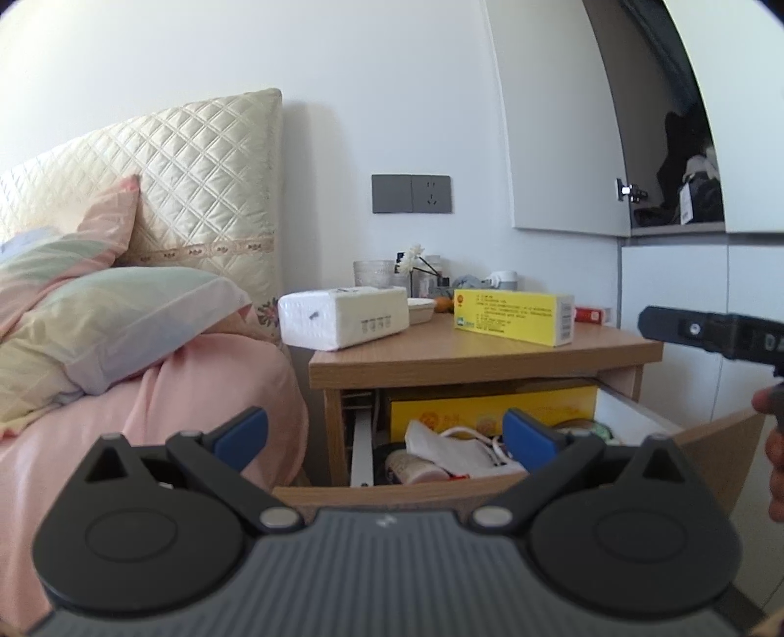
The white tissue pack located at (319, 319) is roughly 6.0 cm across.
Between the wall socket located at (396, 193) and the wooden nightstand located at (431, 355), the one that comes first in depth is the wooden nightstand.
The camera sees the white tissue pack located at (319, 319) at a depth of 36.8 cm.
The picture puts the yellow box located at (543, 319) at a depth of 35.8 cm.
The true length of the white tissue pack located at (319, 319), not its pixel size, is 15.9 cm.
